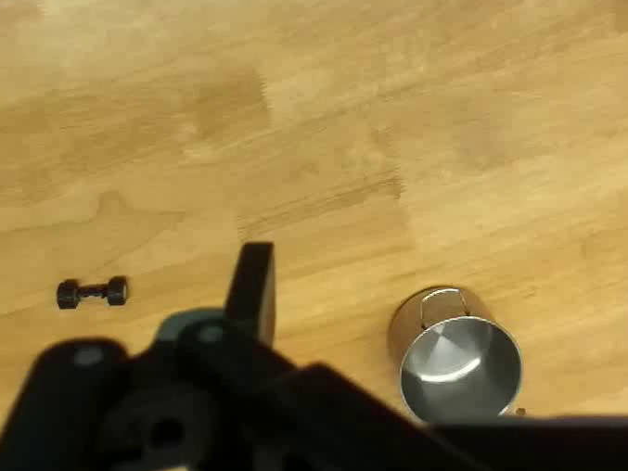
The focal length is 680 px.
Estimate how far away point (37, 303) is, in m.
0.535
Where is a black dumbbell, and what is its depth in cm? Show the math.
Pixel: (92, 292)
Opposite edges: (55, 295), (127, 291)
Span in the image = √((127 - 55)² + (295 - 291)²) = 72 px
Actual span ≈ 5.5 cm
Distance from the camera = focal length · actual span / span in the image = 680 · 5.5 / 72 = 51.9 cm
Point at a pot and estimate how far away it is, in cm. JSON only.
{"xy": [461, 370], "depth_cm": 57.1}
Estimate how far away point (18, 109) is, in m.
0.493
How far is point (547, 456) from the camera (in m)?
0.090
